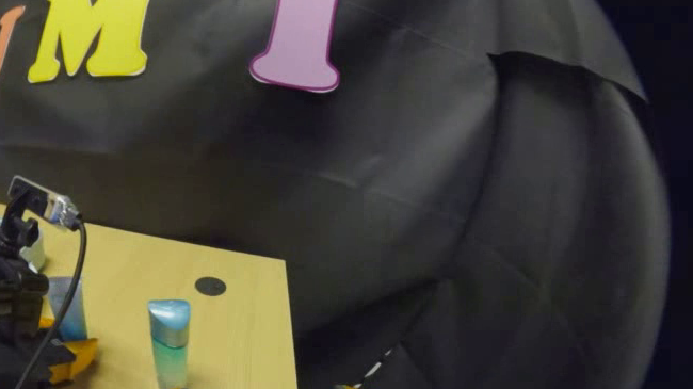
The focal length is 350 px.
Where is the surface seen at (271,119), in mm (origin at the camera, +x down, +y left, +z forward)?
(-178, 144, 697)

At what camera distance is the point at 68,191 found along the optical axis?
62.5 centimetres

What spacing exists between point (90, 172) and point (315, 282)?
0.616 m

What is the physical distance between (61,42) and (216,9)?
0.362m

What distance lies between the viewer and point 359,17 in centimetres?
67.5

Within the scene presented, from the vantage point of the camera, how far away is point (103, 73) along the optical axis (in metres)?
0.576

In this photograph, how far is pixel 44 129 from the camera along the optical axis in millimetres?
571

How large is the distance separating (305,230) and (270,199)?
0.374 ft

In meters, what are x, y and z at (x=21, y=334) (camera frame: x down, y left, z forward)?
(0.119, 0.267, 0.174)

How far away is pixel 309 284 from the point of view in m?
0.829

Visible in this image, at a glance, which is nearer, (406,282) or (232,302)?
(232,302)

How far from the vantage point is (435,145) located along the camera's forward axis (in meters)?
0.794

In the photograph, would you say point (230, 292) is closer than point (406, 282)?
Yes

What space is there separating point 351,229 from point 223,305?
364mm

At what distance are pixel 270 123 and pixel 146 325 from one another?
0.495 metres

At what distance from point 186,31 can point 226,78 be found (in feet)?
0.495

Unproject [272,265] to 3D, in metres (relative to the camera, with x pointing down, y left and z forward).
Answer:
(0.175, 0.161, 0.742)

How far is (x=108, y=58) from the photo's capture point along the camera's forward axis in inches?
22.39

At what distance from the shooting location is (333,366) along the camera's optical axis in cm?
92.3

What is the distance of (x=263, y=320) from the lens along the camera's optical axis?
543 millimetres
